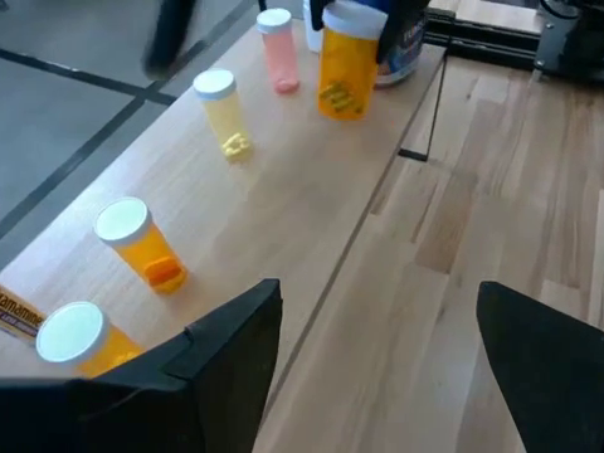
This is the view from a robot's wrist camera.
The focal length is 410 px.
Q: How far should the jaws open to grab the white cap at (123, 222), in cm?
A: 2.6 cm
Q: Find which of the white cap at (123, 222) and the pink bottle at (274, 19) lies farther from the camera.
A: the pink bottle
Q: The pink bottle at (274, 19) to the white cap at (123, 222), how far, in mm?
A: 198 mm
